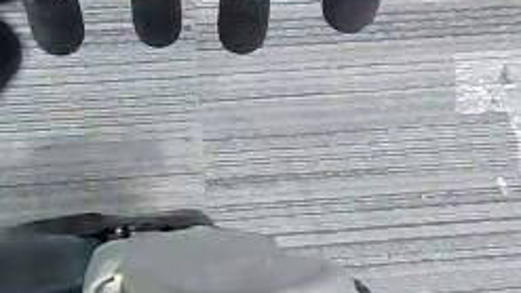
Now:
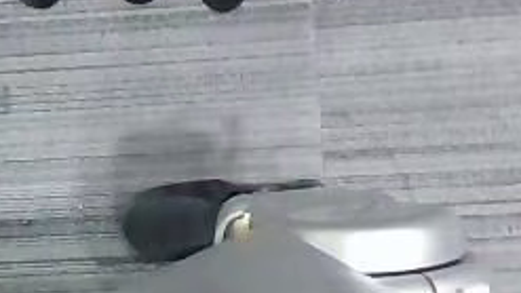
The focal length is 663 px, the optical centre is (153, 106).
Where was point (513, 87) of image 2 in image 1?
[391, 112]
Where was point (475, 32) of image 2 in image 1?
[355, 58]
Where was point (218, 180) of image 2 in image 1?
[93, 213]
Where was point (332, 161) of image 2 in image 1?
[214, 189]
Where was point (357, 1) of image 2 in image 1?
hidden
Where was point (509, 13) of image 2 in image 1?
[387, 40]
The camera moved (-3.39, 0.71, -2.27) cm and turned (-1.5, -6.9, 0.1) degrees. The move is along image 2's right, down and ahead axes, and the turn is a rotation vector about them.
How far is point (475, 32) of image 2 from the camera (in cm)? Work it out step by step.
Match in image 1: (355, 58)
Lens distortion: small
Corrected for the turn = (355, 58) rotated by (1.5, 6.9, -0.1) degrees = (447, 37)
Shift in x = 447 − 475 = -28 px
Pixels from centre = 447 − 153 = 294 px
Depth = (focal length × move right − pixels from centre × move ahead) ÷ shift = (663 × (-3.39) − 294 × (-2.27)) ÷ (-28) = (-2247.57 − (-667.38)) ÷ (-28) = -1580.19 ÷ (-28) = 56.4 cm
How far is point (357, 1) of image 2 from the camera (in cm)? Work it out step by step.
Match in image 1: hidden, so can't triangulate
Depth ≈ 59.0 cm
